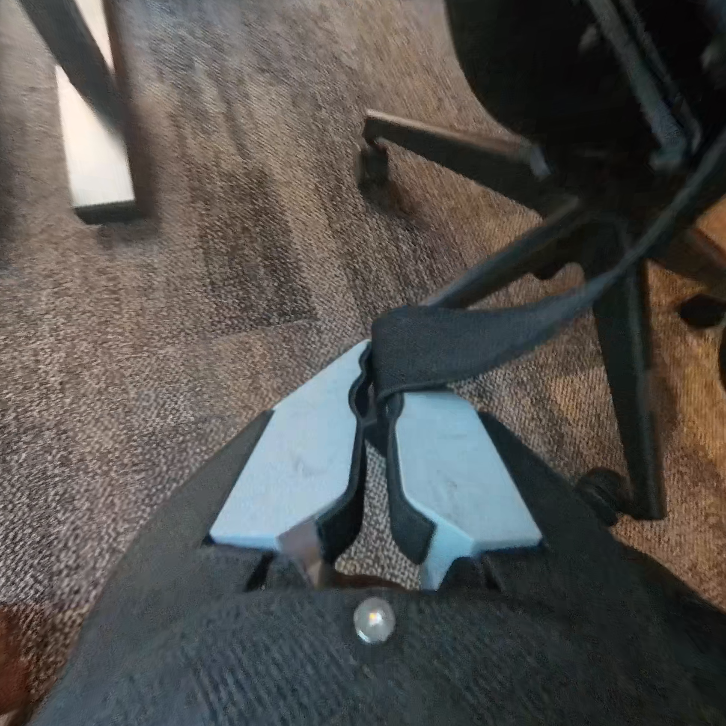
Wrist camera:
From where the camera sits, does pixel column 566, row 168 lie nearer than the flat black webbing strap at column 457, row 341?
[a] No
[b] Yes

a

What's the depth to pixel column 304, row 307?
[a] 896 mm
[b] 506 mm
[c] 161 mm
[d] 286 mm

b

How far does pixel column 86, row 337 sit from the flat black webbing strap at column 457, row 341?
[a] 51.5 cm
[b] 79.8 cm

a

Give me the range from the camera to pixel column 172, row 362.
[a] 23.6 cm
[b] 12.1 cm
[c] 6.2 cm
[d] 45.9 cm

d

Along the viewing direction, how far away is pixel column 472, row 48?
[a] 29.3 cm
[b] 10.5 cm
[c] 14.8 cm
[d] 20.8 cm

a

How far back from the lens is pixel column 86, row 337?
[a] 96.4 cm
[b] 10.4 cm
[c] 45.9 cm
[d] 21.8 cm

c

